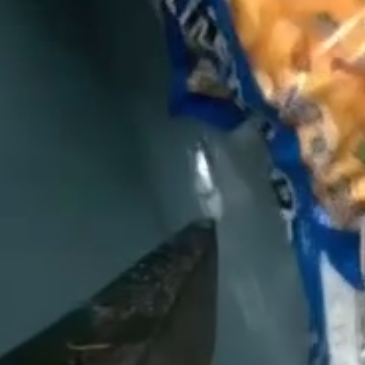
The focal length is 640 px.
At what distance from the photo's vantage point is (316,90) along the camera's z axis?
8.4 cm

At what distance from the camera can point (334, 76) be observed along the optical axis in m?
0.08

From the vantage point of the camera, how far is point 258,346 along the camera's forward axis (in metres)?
0.19

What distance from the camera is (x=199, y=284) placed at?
0.09m

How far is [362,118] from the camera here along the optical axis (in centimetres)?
8.6

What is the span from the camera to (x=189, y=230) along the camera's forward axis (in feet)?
0.34

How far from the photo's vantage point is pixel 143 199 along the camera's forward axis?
173 mm
